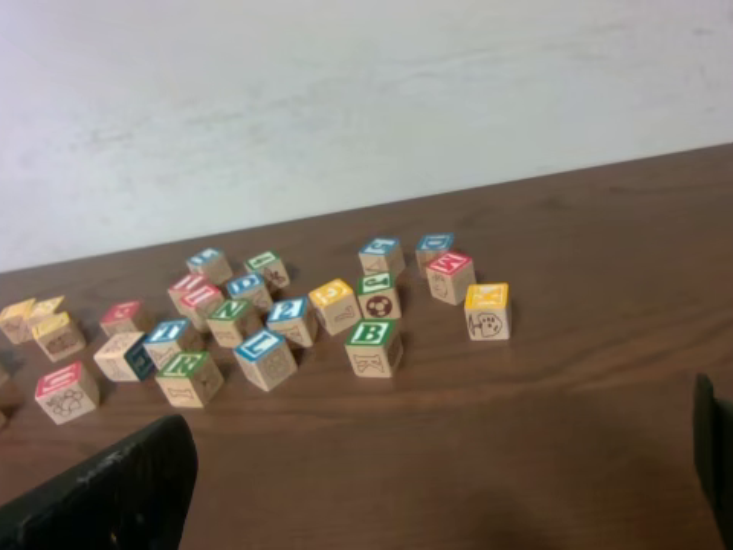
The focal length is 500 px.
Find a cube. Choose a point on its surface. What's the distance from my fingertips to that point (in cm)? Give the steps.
Where the fingertips would meet: at (432, 454), depth ≈ 9.5 cm
Cube: at (188, 376), depth ≈ 35.5 cm
Forward = object depth − fingertip depth = 35.5 − 9.5 = 26.0 cm
Right of the fingertips ≈ -17.6 cm
Down from the fingertips ≈ 4.0 cm
Distance = √(forward² + right² + down²) = √(26.0² + (-17.6)² + 4.0²) = 31.7 cm
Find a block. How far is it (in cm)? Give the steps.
Pixel: (374, 350)
Edges: (374, 320), (374, 376)
Apparent size = 376 − 320 = 56 px
Physical size ≈ 4.1 cm
Depth = focal length × physical size / apparent size = 500 × 4.1 / 56 = 36.6 cm
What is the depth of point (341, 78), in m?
0.55
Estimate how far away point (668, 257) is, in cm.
41.8
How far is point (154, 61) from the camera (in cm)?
54.3
